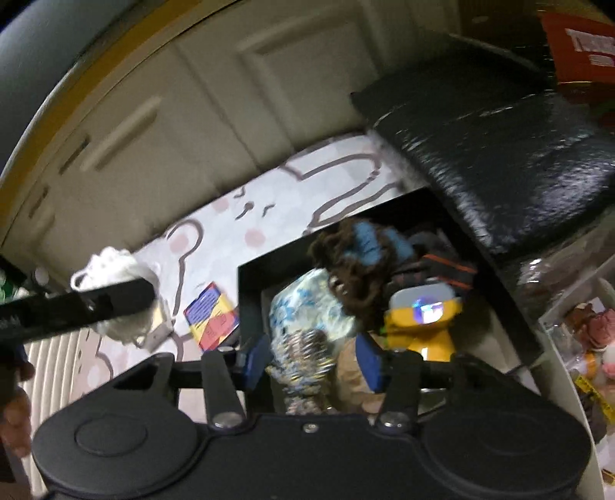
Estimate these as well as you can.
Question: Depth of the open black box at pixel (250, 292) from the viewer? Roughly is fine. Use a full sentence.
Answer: Along the camera's viewing axis, the open black box at pixel (250, 292) is 27 cm out.

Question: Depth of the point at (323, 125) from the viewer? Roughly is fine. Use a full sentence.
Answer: Along the camera's viewing axis, the point at (323, 125) is 45 cm out.

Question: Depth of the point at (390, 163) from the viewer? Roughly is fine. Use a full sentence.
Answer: Along the camera's viewing axis, the point at (390, 163) is 35 cm out.

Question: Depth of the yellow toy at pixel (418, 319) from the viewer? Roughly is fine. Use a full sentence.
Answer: Along the camera's viewing axis, the yellow toy at pixel (418, 319) is 17 cm out.

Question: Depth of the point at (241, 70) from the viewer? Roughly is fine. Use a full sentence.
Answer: Along the camera's viewing axis, the point at (241, 70) is 35 cm out.

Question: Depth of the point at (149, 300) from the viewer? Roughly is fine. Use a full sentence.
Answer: Along the camera's viewing axis, the point at (149, 300) is 14 cm out.

